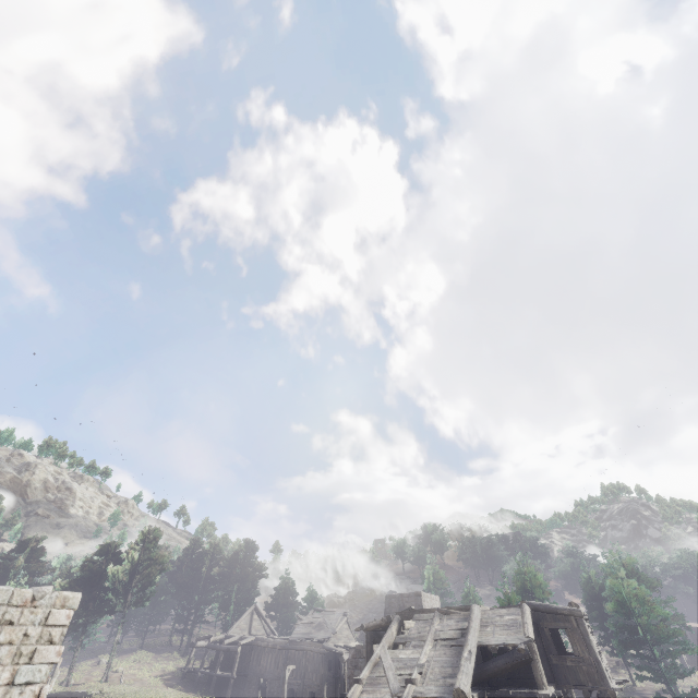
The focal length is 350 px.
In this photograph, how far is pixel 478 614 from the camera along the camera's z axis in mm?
17656

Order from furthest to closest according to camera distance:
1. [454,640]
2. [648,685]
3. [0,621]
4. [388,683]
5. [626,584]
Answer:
[648,685]
[626,584]
[454,640]
[388,683]
[0,621]

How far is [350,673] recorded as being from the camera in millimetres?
28938

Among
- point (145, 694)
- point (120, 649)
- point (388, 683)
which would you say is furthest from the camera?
point (120, 649)

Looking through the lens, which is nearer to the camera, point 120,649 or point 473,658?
point 473,658

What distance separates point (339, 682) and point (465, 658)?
32.5 metres

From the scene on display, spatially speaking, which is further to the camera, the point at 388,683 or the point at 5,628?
the point at 388,683

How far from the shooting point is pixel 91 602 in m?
37.5

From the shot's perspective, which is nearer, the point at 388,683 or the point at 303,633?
the point at 388,683

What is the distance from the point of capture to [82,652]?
58500mm

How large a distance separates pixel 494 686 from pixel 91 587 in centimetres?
4250

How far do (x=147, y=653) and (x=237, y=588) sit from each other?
14326 millimetres

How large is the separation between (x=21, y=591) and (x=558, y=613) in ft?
70.5

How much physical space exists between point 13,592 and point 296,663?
125 feet

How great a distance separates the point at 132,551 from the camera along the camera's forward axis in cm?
4025

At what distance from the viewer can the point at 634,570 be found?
36469mm

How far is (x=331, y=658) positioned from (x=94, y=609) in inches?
992

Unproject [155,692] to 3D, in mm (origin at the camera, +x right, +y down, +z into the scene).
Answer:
(-13694, 24263, 24688)

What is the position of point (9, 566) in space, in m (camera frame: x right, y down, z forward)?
(-41.71, 26.71, 42.84)

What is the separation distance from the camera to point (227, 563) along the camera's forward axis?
5912cm

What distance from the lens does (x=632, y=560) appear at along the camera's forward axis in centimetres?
3703

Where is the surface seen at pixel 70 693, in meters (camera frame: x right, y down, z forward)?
(-21.15, 26.11, 26.48)

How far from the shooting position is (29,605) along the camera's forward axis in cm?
1013
